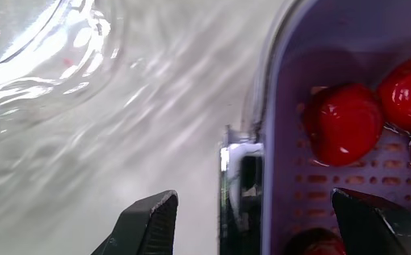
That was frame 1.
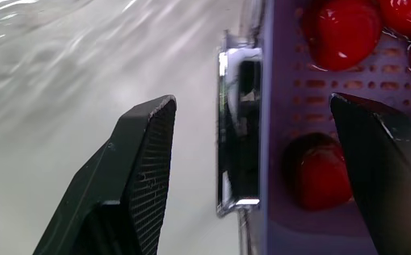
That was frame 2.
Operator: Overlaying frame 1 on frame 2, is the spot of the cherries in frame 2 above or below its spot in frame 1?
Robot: Above.
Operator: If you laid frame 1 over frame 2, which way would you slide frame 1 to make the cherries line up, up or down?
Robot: Up.
